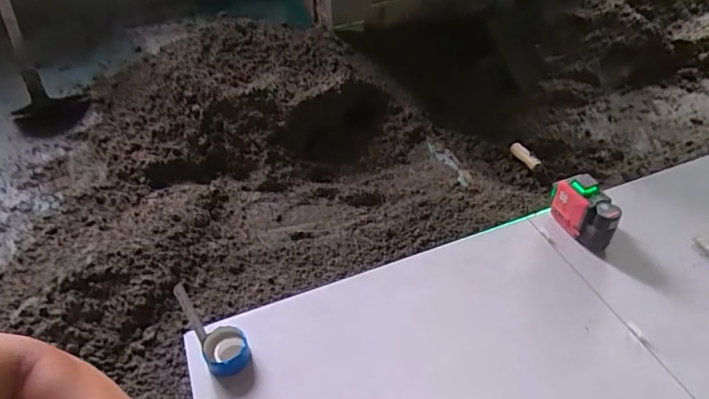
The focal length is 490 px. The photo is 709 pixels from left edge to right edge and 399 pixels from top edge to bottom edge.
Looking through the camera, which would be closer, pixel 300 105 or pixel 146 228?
pixel 146 228

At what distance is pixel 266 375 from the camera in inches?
33.42

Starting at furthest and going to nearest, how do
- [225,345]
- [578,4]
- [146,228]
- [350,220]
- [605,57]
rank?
[578,4] → [605,57] → [350,220] → [146,228] → [225,345]

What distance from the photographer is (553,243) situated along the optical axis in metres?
1.02

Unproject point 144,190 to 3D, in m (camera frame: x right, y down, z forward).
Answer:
(-0.525, -0.022, 1.235)

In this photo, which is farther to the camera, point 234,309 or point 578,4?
point 578,4

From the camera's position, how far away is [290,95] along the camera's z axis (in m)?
1.31

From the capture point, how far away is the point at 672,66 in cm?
164.0

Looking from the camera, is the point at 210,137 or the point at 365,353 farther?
the point at 210,137

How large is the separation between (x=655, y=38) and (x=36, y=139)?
6.544 ft

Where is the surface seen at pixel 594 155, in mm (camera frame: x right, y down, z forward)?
(667, -122, 1370)

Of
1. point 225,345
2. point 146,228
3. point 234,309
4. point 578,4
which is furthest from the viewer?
point 578,4

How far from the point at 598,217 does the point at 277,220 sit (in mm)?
697

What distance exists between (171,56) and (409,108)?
0.68 meters

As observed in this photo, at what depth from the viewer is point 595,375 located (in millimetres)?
816

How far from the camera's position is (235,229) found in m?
1.12

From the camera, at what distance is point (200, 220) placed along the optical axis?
1092 millimetres

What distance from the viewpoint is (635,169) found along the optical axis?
1230 millimetres

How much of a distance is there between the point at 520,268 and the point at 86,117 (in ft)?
4.32

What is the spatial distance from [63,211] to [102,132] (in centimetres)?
26.9

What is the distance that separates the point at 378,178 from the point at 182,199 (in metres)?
0.49

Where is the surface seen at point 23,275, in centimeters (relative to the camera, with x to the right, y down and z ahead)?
(-69.8, 16.1, 104.1)

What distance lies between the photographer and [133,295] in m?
0.93
